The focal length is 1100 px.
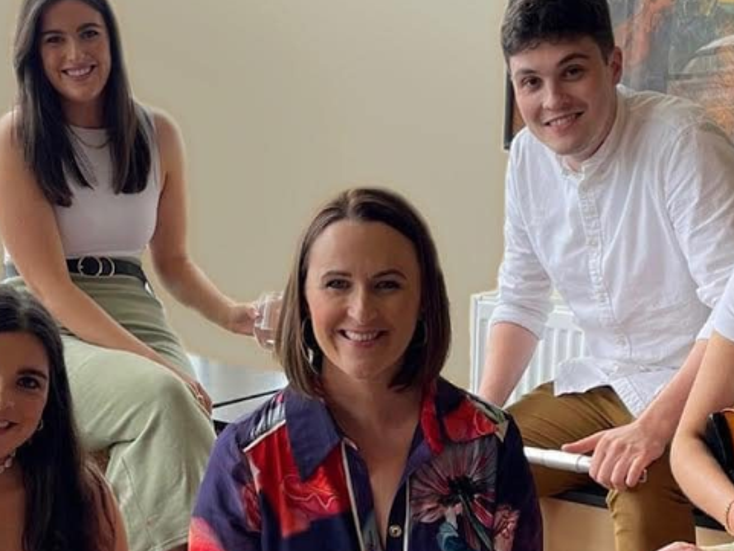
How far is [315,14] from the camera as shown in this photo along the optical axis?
3.16m

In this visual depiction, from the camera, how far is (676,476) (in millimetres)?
1426

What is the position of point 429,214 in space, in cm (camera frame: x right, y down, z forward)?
(17, -17, 298)

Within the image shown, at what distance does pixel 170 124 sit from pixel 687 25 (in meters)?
1.14

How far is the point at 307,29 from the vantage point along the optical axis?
3.18m

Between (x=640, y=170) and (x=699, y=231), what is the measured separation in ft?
0.47

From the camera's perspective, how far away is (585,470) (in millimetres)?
1586

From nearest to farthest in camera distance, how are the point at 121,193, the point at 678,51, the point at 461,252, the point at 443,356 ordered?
the point at 443,356, the point at 121,193, the point at 678,51, the point at 461,252

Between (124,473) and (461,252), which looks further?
(461,252)

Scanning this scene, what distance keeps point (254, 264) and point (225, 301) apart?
1.23 metres

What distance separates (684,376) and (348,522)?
0.62 meters

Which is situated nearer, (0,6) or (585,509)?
(585,509)

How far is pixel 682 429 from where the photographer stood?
144 cm

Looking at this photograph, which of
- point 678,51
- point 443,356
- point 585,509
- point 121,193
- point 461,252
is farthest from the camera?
point 461,252

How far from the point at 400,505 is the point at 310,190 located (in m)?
2.12

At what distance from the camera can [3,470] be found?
1377mm

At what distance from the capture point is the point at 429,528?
121 centimetres

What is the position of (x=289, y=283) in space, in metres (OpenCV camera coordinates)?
(-0.09, 0.01, 1.26)

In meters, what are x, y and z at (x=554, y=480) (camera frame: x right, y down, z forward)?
(0.29, 0.31, 1.68)

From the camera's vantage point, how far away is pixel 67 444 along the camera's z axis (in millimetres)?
1395

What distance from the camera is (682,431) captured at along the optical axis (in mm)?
1438

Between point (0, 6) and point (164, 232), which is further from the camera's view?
point (0, 6)

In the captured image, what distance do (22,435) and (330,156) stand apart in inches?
77.3
